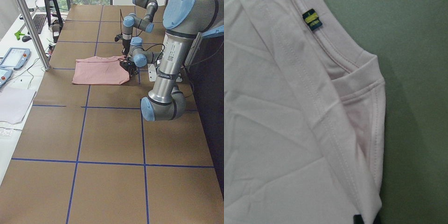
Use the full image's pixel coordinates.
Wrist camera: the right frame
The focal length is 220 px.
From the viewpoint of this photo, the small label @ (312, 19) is 190 mm away.
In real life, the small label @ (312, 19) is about 18 mm long.
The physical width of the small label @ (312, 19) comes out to 13 mm.
